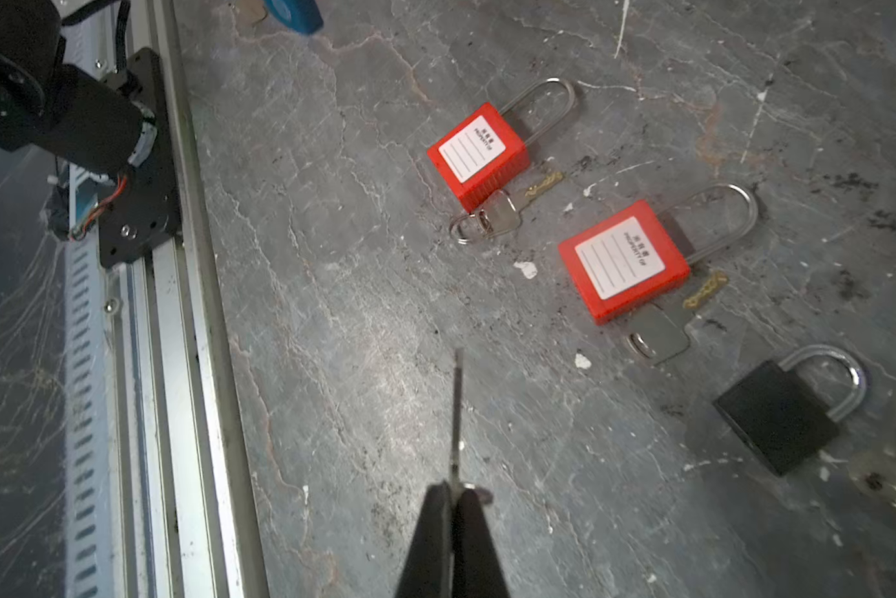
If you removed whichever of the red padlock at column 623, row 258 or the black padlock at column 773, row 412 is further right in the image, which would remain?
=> The red padlock
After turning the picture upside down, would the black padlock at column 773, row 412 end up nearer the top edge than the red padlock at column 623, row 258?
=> Yes
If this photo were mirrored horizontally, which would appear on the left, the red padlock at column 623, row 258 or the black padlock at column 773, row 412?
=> The black padlock
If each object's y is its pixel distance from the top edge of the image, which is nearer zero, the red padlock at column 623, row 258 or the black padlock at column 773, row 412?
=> The red padlock
